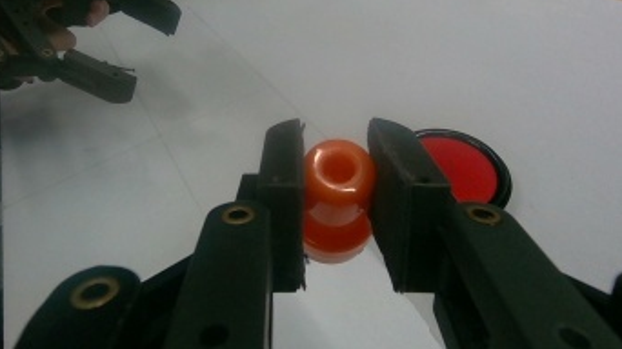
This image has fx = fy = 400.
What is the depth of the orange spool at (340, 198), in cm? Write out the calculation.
True size: about 2.9 cm
Edges: (340, 140), (340, 260)
Size in pixels = 260 - 140 = 120 px
Depth = focal length * true size / size in pixels = 400 * 2.9 / 120 = 9.7 cm
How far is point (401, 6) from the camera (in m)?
0.38
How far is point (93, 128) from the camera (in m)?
0.30
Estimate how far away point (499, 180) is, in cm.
20.4
